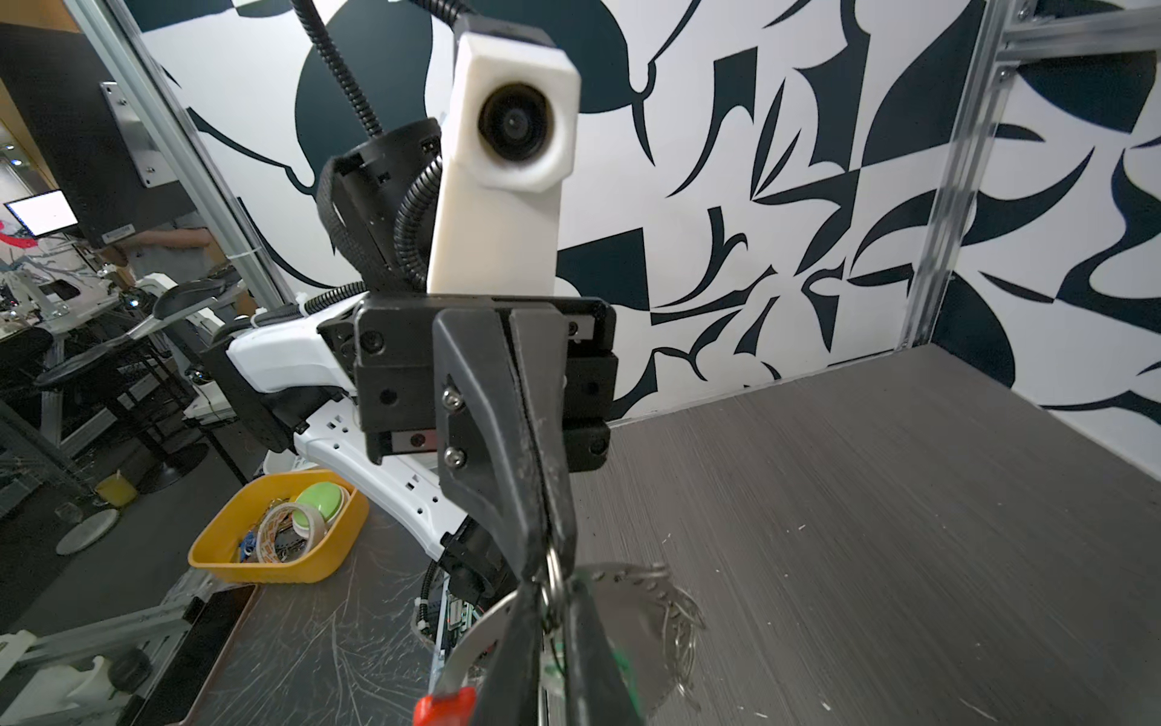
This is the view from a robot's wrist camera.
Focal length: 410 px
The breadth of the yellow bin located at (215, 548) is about 25.1 cm.
